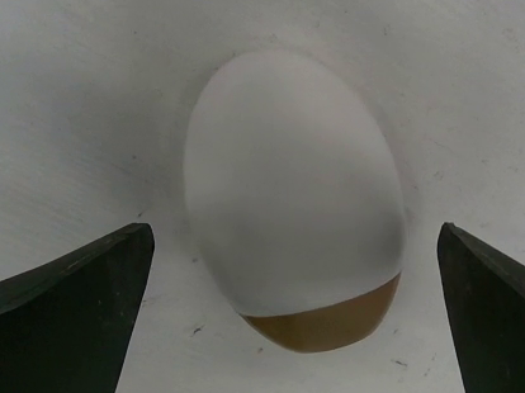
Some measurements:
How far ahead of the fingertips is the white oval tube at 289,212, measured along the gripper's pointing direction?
8 mm
